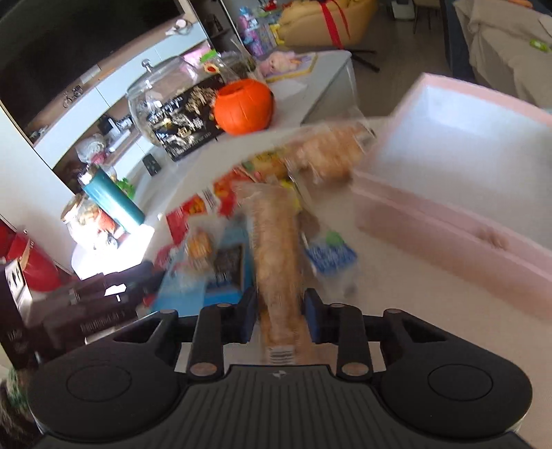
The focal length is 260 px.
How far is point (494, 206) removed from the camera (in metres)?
0.174

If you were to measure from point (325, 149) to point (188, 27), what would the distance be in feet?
7.488

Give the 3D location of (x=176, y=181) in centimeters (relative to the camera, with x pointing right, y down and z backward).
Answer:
(-26.6, -13.1, -61.4)

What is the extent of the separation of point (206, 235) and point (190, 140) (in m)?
0.534

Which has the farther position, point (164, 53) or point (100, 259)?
point (164, 53)

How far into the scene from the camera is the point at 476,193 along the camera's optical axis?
188 mm

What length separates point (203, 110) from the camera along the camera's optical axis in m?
0.624

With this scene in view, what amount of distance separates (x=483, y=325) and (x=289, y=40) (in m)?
1.763

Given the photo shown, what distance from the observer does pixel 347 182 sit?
0.835ft

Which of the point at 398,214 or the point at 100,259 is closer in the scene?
the point at 398,214

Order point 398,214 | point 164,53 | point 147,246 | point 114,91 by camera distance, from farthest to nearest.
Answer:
point 164,53 → point 114,91 → point 147,246 → point 398,214

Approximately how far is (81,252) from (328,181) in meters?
0.758

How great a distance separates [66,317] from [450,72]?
2106mm

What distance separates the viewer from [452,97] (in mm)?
216

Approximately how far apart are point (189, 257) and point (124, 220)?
428mm

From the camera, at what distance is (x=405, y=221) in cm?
17.2

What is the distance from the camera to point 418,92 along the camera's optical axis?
0.219 metres

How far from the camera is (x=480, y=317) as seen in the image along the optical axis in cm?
13.7

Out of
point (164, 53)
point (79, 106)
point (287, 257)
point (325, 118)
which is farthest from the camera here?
point (164, 53)

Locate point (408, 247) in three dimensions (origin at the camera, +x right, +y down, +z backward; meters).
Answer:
(0.105, 0.012, -0.192)

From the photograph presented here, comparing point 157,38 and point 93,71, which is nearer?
point 93,71

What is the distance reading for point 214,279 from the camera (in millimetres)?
189

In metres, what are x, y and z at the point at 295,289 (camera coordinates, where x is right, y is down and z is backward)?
(0.008, 0.030, -0.136)
